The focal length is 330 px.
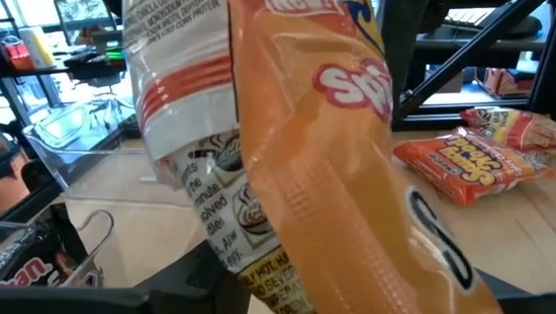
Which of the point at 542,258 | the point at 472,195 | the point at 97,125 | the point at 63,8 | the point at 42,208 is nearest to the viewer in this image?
the point at 542,258

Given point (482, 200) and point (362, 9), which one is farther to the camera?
point (482, 200)

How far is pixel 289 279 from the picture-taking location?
0.061 m

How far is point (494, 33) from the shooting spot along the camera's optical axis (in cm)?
46.2

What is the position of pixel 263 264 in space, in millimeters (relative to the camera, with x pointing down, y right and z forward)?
(21, -3, 62)

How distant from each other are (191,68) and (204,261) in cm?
4.0

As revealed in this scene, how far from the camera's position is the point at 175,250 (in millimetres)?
352

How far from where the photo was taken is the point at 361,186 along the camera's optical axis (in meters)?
0.056

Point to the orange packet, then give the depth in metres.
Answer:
[353,152], 0.058 metres

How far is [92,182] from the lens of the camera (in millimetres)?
479

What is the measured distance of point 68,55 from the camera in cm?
204.0

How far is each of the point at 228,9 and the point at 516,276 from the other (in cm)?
33.6

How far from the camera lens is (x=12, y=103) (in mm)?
2306

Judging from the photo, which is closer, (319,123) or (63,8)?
(319,123)

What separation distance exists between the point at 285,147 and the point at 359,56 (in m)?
0.028

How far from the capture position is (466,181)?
1.162 ft

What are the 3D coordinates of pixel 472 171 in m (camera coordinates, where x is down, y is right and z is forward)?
(0.016, 0.217, 0.364)

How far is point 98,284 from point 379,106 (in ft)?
0.818
